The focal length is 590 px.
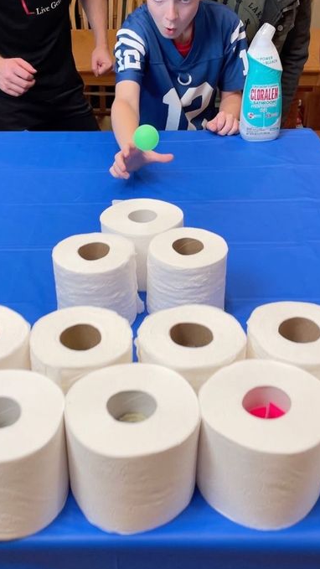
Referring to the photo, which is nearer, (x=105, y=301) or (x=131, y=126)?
(x=105, y=301)

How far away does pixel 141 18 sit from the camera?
148 centimetres

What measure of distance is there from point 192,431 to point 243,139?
1.10m

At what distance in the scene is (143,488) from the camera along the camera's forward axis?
55cm

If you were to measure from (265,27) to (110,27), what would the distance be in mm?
2287

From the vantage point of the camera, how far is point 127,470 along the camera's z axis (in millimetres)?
538

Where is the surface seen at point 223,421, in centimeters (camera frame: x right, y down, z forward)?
(6, 13, 56)

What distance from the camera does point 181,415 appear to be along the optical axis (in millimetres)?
565

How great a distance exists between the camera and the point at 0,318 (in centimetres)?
70

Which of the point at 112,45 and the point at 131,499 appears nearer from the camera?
the point at 131,499

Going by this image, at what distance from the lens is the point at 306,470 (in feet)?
1.81

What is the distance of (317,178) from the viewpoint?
1322 millimetres

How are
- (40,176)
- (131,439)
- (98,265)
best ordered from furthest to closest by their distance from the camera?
(40,176) → (98,265) → (131,439)

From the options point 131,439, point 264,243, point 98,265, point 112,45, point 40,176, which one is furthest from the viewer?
point 112,45

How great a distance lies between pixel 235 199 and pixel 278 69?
401 mm

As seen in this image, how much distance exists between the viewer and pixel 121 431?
55cm

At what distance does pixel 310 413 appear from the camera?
1.86 feet

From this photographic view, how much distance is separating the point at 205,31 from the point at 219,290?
0.94 meters

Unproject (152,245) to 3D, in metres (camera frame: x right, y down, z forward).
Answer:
(-0.01, -0.06, 0.84)

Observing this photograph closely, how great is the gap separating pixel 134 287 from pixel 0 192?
0.55 meters

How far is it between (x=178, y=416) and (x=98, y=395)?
3.3 inches

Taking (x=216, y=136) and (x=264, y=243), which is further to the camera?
(x=216, y=136)

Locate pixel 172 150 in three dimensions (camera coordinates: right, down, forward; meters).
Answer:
(0.03, -0.33, 1.45)
